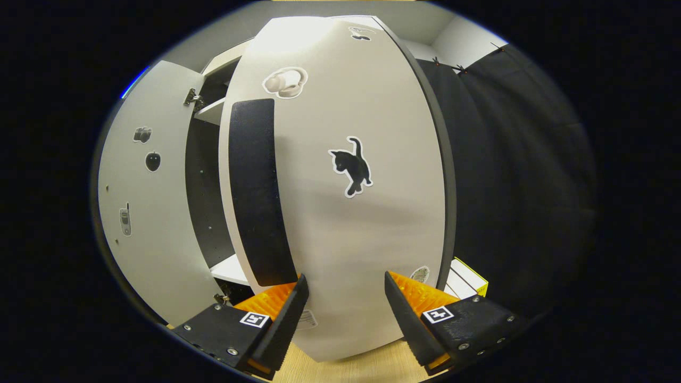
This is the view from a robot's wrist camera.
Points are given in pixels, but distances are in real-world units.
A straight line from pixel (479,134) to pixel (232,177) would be 0.94 meters long.
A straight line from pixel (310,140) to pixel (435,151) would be 0.13 meters long.
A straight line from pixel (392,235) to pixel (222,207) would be 0.48 meters long.
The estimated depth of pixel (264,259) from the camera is 0.11 meters.
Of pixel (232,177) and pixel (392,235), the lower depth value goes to pixel (232,177).
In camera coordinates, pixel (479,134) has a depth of 0.57 meters.
